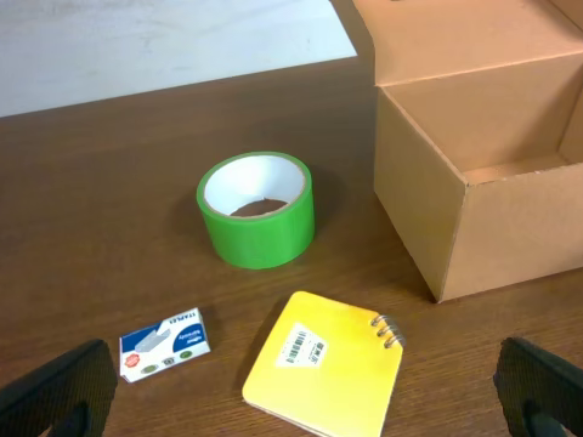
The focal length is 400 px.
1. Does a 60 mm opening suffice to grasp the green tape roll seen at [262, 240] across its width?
nope
